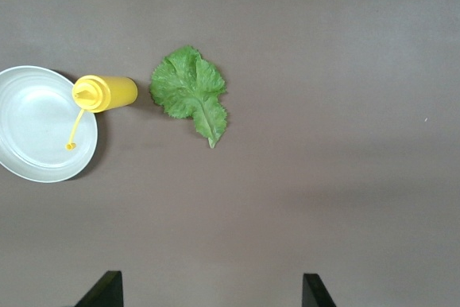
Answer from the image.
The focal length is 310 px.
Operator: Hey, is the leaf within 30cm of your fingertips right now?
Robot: No.
